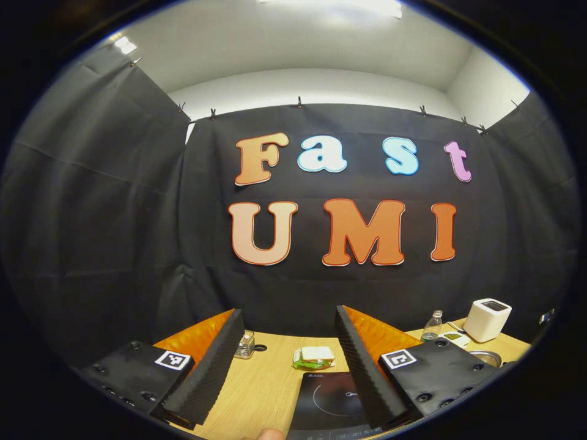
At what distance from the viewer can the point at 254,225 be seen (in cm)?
91.1

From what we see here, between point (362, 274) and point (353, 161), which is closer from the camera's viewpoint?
point (362, 274)

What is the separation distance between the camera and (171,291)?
2.415 feet

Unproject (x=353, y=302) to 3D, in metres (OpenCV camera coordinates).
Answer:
(0.266, 0.404, 0.755)

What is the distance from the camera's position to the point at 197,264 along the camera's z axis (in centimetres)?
90.4

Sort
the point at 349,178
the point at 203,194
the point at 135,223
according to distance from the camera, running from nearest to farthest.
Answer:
the point at 135,223, the point at 349,178, the point at 203,194

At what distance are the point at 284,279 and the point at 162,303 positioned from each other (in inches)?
22.85

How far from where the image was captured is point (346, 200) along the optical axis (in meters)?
0.85

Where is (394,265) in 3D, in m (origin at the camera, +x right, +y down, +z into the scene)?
(0.449, 0.226, 0.762)

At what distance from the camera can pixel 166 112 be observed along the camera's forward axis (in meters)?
0.82

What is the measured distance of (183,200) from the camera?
97.9 cm

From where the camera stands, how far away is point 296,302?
795 mm

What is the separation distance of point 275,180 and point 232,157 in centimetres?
33.9

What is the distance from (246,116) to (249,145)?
1.065 feet

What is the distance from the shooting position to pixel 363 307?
743 mm

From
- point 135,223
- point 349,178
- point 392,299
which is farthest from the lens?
point 349,178

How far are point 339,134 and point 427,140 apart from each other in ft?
1.76

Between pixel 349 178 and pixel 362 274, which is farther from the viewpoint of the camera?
pixel 349 178

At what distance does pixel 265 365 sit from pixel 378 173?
1018mm

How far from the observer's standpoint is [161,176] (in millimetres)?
817

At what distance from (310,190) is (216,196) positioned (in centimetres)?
50.9

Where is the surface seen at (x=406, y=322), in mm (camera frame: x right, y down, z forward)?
(537, 539, 685)

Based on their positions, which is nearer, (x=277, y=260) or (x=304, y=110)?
(x=277, y=260)
